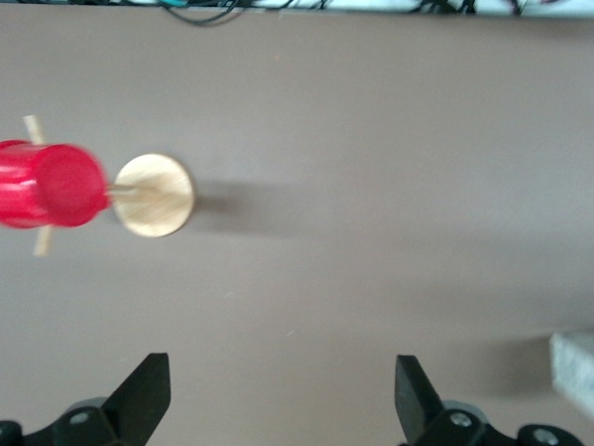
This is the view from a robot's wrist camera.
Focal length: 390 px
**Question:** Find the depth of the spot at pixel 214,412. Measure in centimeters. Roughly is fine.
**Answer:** 59 cm

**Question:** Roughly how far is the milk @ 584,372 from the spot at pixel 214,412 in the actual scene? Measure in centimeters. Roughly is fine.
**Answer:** 51 cm

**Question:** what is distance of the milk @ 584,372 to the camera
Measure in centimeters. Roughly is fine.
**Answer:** 45 cm

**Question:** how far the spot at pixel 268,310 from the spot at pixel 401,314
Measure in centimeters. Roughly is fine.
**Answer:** 20 cm

